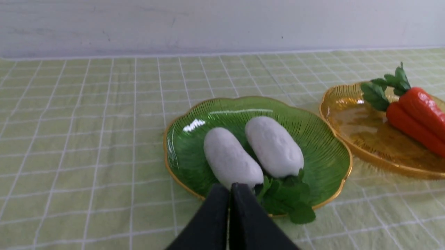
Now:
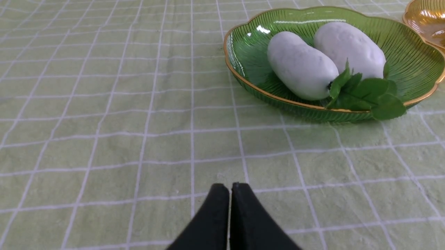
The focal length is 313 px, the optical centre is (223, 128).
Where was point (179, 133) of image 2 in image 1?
[118, 237]
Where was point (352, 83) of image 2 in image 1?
[272, 188]
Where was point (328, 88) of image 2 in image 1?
[254, 190]
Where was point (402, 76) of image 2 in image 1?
[319, 165]
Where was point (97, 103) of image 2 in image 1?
[35, 204]
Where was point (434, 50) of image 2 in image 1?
[342, 145]
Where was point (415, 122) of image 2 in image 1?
[329, 213]
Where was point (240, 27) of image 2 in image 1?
[179, 119]
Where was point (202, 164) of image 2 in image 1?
out of view
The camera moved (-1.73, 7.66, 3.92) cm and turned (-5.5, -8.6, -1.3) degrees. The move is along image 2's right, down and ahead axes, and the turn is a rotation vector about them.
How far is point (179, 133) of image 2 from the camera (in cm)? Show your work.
In image 1: (118, 237)
Lens distortion: small
With the camera's turn undone = (118, 237) rotated by (5.5, 8.6, 1.3) degrees = (168, 199)
Disparity in y = 199 − 133 = 66 px
Pixels from centre = 199 − 128 = 71 px
Depth = (focal length × move down − pixels from centre × move ahead) ÷ disparity = (313 × 7.66 − 71 × 3.92) ÷ 66 = (2397.58 − 278.32) ÷ 66 = 2119.26 ÷ 66 = 32.1 cm
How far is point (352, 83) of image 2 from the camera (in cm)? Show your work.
In image 1: (272, 188)
Lens distortion: small
With the camera's turn undone = (272, 188) rotated by (5.5, 8.6, 1.3) degrees = (320, 160)
Disparity in y = 160 − 83 = 77 px
Pixels from centre = 160 − 128 = 32 px
Depth = (focal length × move down − pixels from centre × move ahead) ÷ disparity = (313 × 7.66 − 32 × 3.92) ÷ 77 = (2397.58 − 125.44) ÷ 77 = 2272.14 ÷ 77 = 29.5 cm
